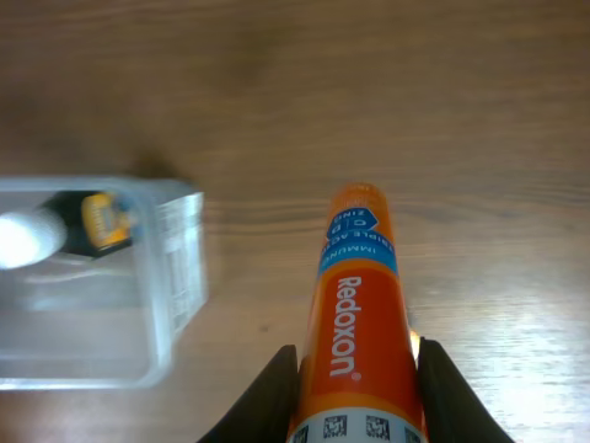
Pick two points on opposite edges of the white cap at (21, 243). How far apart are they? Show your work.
True size ≈ 3.0 cm
Edge pixels: (14, 212), (27, 265)
Size in pixels = √((27 - 14)² + (265 - 212)²) = 55 px
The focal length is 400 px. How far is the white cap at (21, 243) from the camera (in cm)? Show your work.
Depth = focal length · true size / size in pixels = 400 · 3.0 / 55 = 21.8 cm
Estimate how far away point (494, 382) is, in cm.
34.6
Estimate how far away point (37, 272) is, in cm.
34.5
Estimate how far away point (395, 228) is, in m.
0.322
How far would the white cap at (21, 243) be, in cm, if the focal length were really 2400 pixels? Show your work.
Depth = focal length · true size / size in pixels = 2400 · 3.0 / 55 = 130.9 cm
